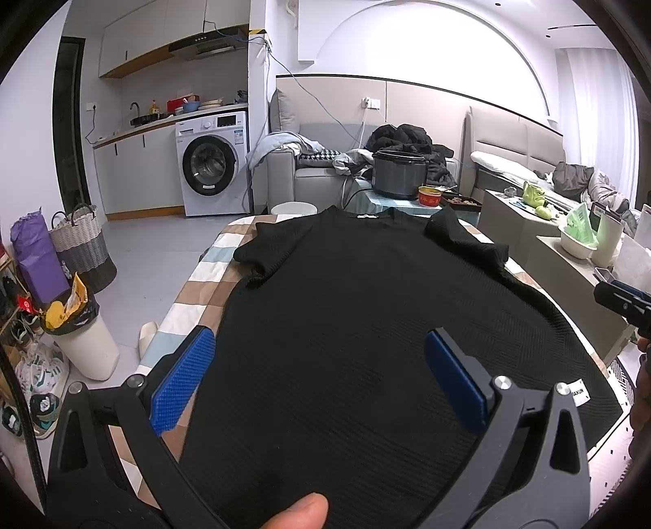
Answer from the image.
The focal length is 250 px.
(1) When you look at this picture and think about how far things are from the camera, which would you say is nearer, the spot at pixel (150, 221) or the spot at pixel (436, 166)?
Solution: The spot at pixel (436, 166)
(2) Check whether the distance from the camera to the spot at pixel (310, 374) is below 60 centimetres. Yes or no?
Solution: Yes
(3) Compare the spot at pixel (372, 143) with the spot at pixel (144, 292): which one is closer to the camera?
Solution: The spot at pixel (144, 292)
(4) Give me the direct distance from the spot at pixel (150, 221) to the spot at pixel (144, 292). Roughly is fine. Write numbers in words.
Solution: One hundred fifty-six centimetres
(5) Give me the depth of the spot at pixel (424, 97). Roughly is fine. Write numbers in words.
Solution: Two hundred thirty-seven centimetres
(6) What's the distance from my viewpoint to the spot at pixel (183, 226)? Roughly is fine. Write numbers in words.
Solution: Two hundred twenty-nine centimetres
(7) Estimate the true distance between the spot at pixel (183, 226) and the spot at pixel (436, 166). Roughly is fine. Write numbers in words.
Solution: Two hundred forty centimetres
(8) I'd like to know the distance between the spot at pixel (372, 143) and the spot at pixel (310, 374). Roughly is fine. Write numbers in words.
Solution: Two hundred fifty-six centimetres
